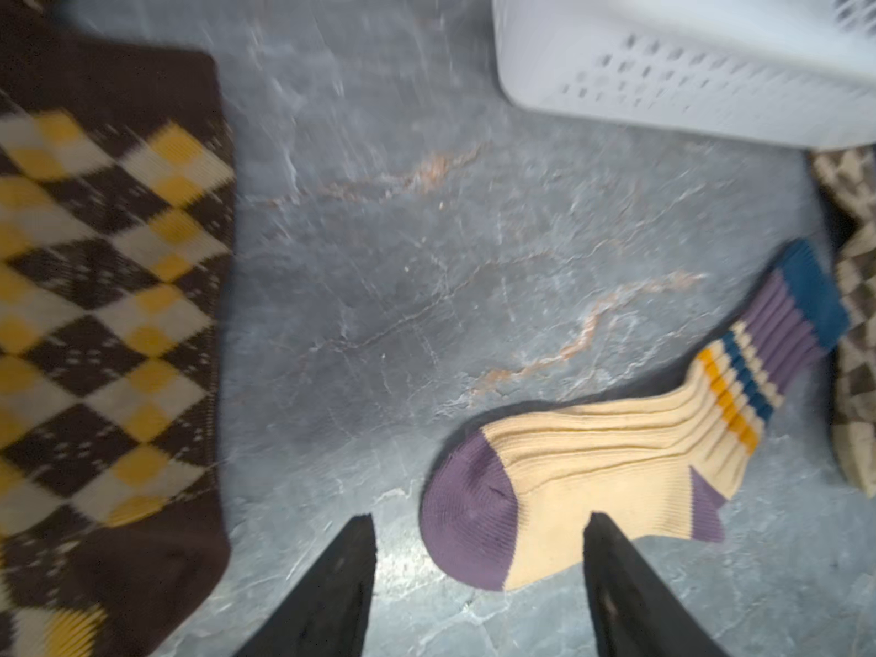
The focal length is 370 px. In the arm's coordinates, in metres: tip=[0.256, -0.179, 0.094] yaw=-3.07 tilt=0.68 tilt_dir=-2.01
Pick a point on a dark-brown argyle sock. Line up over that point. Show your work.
Dark-brown argyle sock: pixel (86, 224)
Where the gripper would land: (407, 465)
Offset right in the image ≈ -0.115 m
Offset up in the image ≈ 0.086 m
Image right, in the arm's axes = (cos(yaw), sin(yaw)) = (cos(-3.07), sin(-3.07)) = (-0.997, -0.072)
Image up, in the arm's axes = (-sin(yaw), cos(yaw)) = (0.072, -0.997)
Move = offset right × image right + offset up × image up = -0.115 × (-0.997, -0.072) + 0.086 × (0.072, -0.997) = (0.121, -0.077) m
Target = tip + move = (0.256, -0.179) + (0.121, -0.077) = (0.377, -0.256) m
Distance to move = √(0.121² + (-0.077)²) = 0.143 m
Lined up before moving (within 0.02 m)? 0.143 ≥ 0.02, so no
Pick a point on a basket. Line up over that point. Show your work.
Basket: pixel (641, 49)
Where the gripper would land: (407, 465)
Offset right in the image ≈ 0.069 m
Offset up in the image ≈ 0.151 m
Image right, in the arm's axes = (cos(yaw), sin(yaw)) = (cos(-3.07), sin(-3.07)) = (-0.997, -0.072)
Image up, in the arm's axes = (-sin(yaw), cos(yaw)) = (0.072, -0.997)
Move = offset right × image right + offset up × image up = 0.069 × (-0.997, -0.072) + 0.151 × (0.072, -0.997) = (-0.058, -0.156) m
Target = tip + move = (0.256, -0.179) + (-0.058, -0.156) = (0.198, -0.335) m
Distance to move = √((-0.058)² + (-0.156)²) = 0.166 m
Lined up before moving (within 0.02 m)? 0.166 ≥ 0.02, so no
